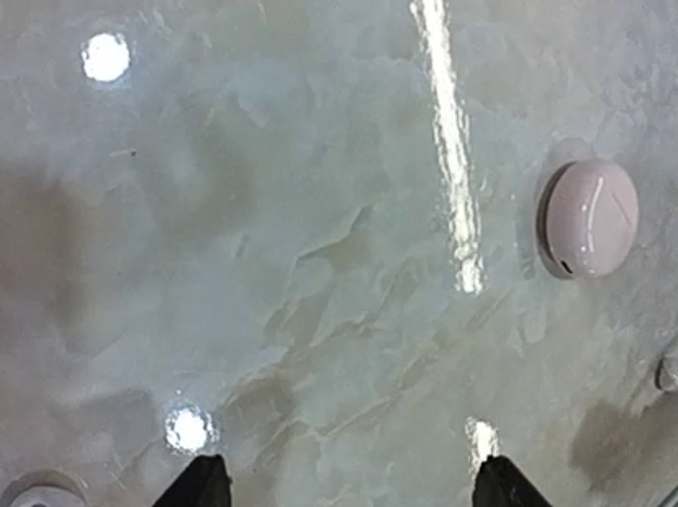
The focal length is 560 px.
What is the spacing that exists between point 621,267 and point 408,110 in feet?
0.48

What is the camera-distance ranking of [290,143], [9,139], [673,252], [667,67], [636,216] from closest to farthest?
[9,139]
[290,143]
[636,216]
[667,67]
[673,252]

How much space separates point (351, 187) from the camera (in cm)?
16.8

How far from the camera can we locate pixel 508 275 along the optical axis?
0.678 ft

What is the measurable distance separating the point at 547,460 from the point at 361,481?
10.7 centimetres

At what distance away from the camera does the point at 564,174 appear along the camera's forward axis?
206 mm

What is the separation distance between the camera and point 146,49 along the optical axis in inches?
5.20

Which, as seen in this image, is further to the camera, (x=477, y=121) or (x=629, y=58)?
(x=629, y=58)

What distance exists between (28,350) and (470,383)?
0.15m

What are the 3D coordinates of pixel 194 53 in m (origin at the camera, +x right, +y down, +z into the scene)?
(-0.039, -0.053, 0.138)

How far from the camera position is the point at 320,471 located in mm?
181

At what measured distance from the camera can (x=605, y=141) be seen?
225 millimetres

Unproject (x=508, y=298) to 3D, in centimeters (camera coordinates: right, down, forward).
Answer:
(6.5, 1.8, 20.9)

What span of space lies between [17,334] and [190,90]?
0.261 feet

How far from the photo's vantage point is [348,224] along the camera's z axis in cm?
16.9

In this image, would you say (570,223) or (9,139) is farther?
(570,223)

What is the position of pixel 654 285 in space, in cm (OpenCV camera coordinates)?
(16.7, 2.0, 26.5)

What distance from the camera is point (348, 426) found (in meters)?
0.18

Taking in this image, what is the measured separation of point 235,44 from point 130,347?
0.09 meters

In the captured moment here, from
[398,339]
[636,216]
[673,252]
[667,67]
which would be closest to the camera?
[398,339]

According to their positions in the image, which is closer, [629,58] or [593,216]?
[593,216]

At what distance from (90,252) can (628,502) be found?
1.105 feet

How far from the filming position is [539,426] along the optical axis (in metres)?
0.23
